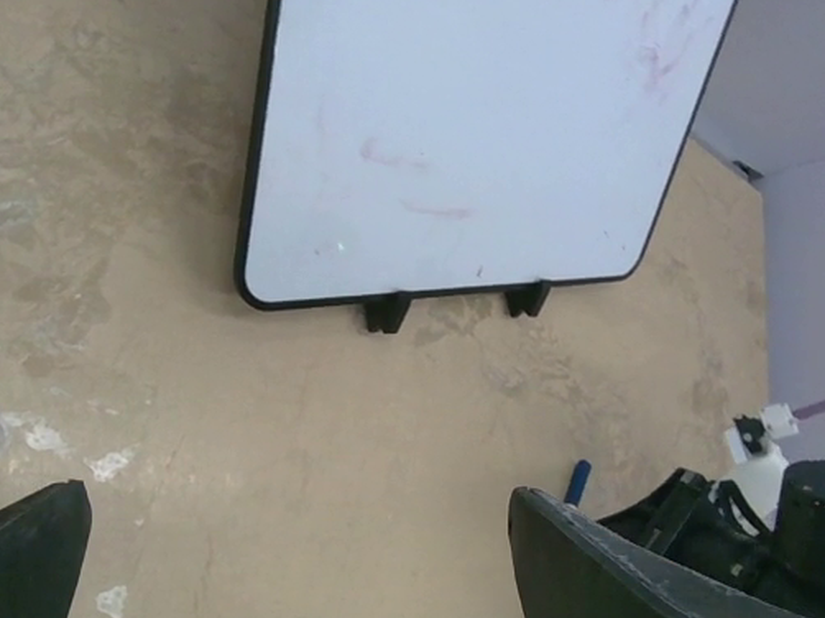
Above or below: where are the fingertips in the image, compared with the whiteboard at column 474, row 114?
In the image, the fingertips are below the whiteboard at column 474, row 114.
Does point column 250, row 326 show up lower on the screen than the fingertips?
No.
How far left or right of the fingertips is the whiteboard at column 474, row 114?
That's 3.7 inches to the right.
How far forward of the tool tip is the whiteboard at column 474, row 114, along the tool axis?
The whiteboard at column 474, row 114: 12.8 inches.
